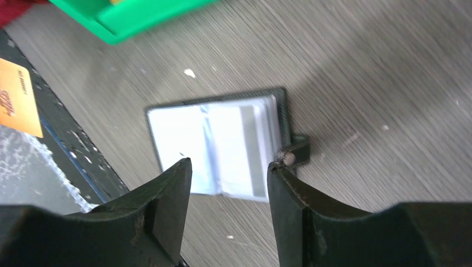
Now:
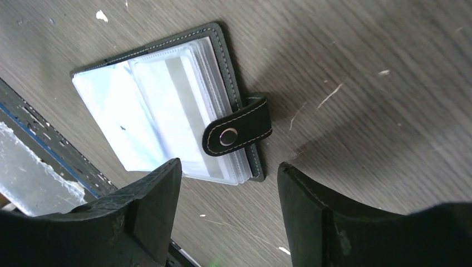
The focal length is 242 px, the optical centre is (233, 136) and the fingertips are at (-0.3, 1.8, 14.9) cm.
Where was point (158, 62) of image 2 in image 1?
[233, 108]
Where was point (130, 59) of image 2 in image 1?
[207, 104]
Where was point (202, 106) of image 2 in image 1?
[262, 142]
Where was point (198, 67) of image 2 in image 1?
[265, 114]
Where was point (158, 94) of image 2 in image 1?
[225, 130]
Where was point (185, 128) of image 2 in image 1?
[242, 157]
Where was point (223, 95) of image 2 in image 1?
[278, 135]
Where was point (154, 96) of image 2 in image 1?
[221, 131]
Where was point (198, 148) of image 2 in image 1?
[250, 172]
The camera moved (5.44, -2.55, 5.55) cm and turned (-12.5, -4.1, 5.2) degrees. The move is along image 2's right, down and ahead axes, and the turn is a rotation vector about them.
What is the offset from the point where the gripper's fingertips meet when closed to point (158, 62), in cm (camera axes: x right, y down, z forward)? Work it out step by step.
Same point in image 1: (233, 108)
Lens distortion: small
Without the rotation = (233, 108) rotated by (12.5, 4.1, -5.2) degrees = (246, 51)
Parallax in x = 246 - 158 = 88 px
Pixels from centre = 246 - 233 = 13 px
Depth = (focal length * move right - pixels from centre * move ahead) / parallax = (242 * 5.44 - 13 * 5.55) / 88 = (1316.48 - 72.15) / 88 = 1244.33 / 88 = 14.1 cm
Right of the camera = (x - centre x) * depth / focal length = (158 - 233) * 14.1 / 242 = -4.4 cm
Down from the camera = (y - centre y) * depth / focal length = (62 - 136) * 14.1 / 242 = -4.3 cm
Offset = (right, down, depth) - fingertips = (-4.4, -4.3, 14.1) - (-0.3, 1.8, 14.9) = (-4.1, -6.1, -0.8) cm
Between the fingers? no
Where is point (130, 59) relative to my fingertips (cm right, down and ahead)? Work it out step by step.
Same point in image 1: (207, 104)
Lens distortion: small
Without the rotation = (207, 104) rotated by (12.5, 4.1, -5.2) degrees = (218, 50)
Parallax in x = 218 - 130 = 88 px
Pixels from centre = 218 - 233 = -15 px
Depth = (focal length * move right - pixels from centre * move ahead) / parallax = (242 * 5.44 - (-15) * 5.55) / 88 = (1316.48 - (-83.25)) / 88 = 1399.73 / 88 = 15.9 cm
Right of the camera = (x - centre x) * depth / focal length = (130 - 233) * 15.9 / 242 = -6.8 cm
Down from the camera = (y - centre y) * depth / focal length = (59 - 136) * 15.9 / 242 = -5.1 cm
Offset = (right, down, depth) - fingertips = (-6.8, -5.1, 15.9) - (-0.3, 1.8, 14.9) = (-6.5, -6.9, 1.0) cm
Between the fingers? no
